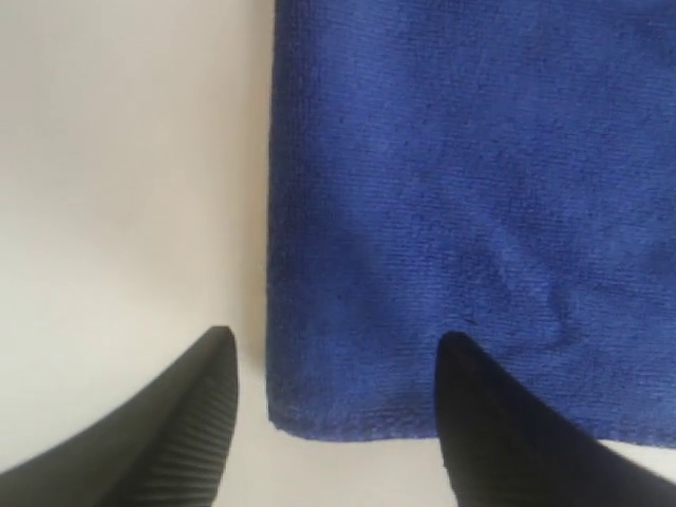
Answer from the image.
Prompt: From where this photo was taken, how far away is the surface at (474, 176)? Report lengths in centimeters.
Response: 12.9

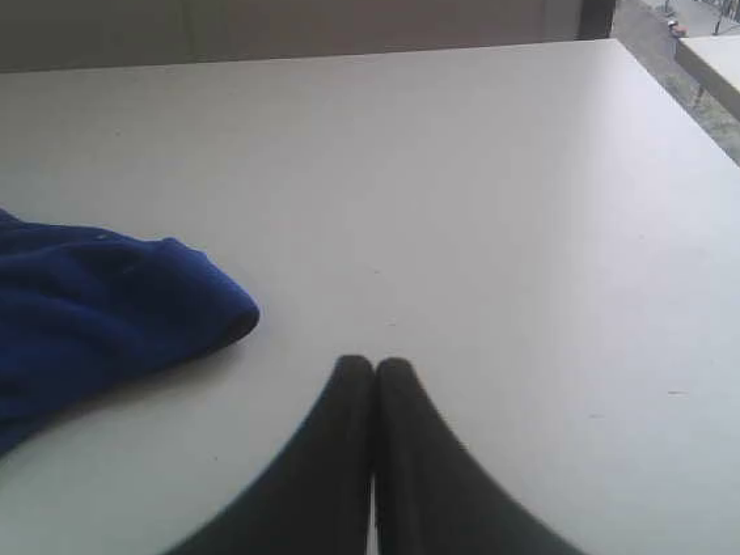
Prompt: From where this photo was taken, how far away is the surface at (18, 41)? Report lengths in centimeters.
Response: 83.1

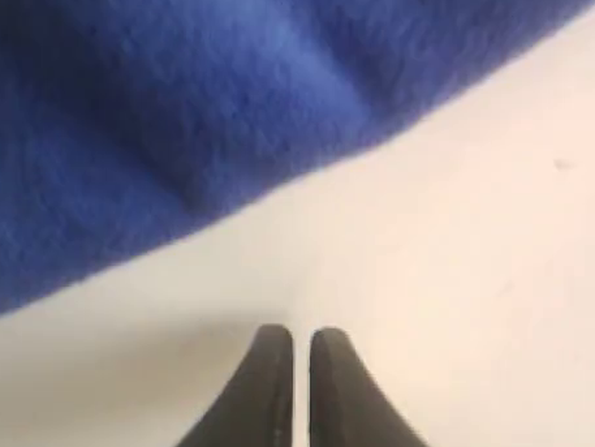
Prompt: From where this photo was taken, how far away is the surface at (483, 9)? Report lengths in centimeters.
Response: 9.5

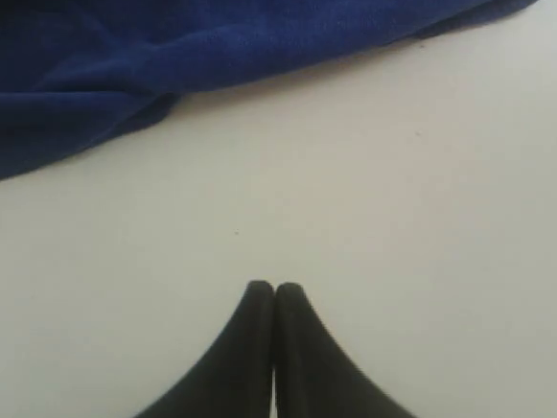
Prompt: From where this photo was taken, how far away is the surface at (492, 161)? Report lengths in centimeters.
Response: 25.4

